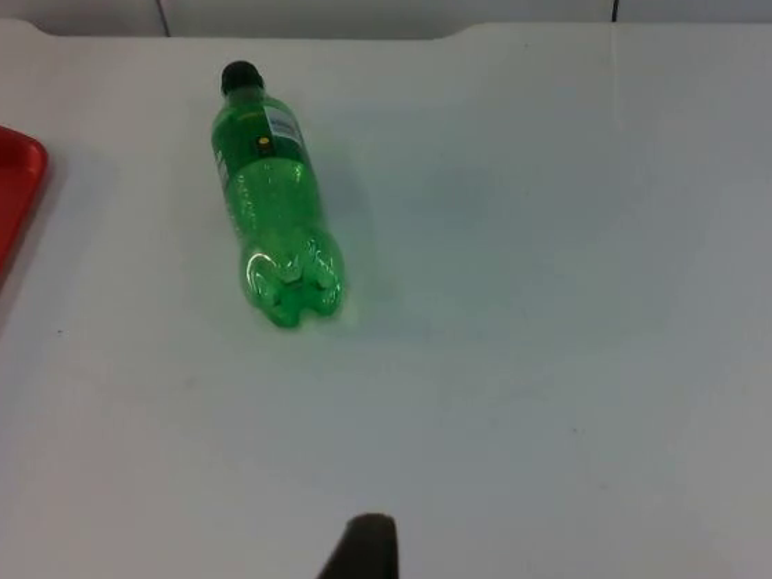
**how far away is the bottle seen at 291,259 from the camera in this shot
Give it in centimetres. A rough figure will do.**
48 centimetres.

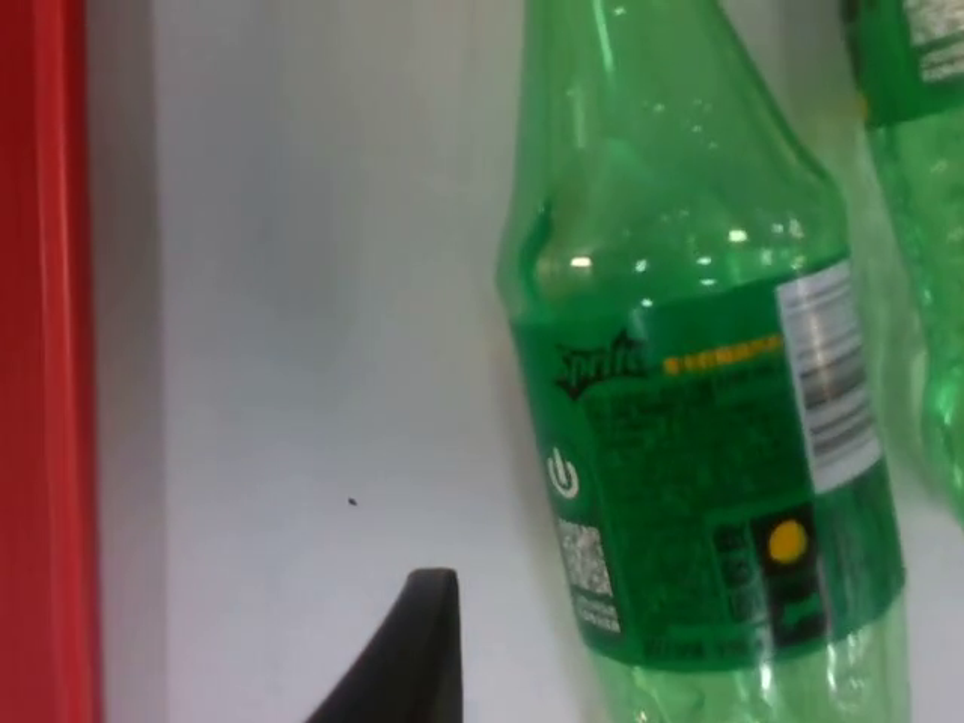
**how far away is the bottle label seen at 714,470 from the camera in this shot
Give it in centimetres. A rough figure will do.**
14 centimetres.

